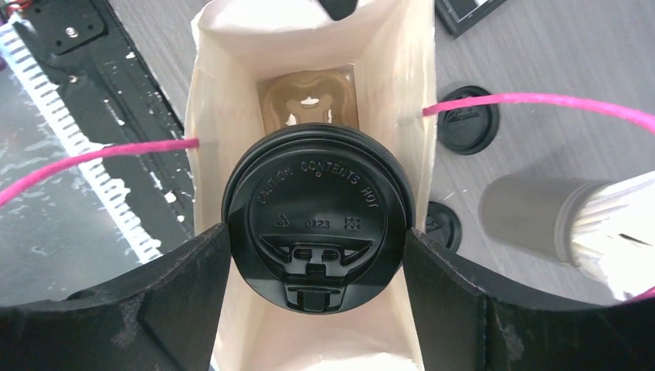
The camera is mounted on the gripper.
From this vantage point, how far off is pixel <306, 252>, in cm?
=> 14.2
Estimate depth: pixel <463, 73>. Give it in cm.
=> 46.2
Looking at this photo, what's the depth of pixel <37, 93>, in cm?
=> 39.1
